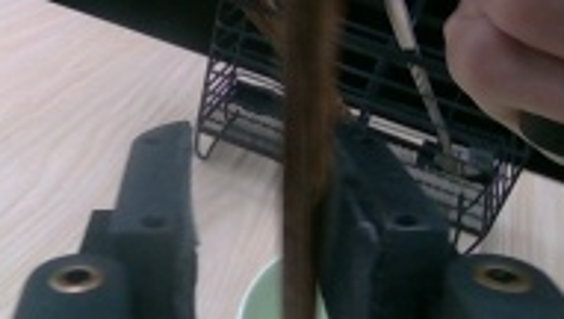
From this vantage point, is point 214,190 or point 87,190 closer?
point 87,190

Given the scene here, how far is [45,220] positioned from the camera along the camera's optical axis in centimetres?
37.2

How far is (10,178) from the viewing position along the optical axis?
0.39 m

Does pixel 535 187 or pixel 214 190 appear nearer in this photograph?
pixel 214 190

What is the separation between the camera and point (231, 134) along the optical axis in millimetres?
460

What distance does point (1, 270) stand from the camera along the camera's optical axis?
330 millimetres

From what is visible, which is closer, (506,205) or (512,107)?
(512,107)

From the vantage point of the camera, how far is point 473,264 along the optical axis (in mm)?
81

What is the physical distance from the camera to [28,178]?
39.8 centimetres

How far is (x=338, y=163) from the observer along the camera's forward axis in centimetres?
9.5

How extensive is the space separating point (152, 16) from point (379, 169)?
4.044 feet

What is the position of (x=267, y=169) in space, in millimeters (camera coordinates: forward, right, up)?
(477, -13, -7)

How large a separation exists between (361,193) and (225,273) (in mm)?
297

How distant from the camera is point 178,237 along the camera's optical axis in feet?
0.26

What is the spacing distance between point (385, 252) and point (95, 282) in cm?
3.4

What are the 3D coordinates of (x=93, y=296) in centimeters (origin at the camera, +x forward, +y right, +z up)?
(6.8, -2.0, -1.5)

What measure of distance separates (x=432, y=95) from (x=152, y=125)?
210mm

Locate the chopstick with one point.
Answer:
[299,4]
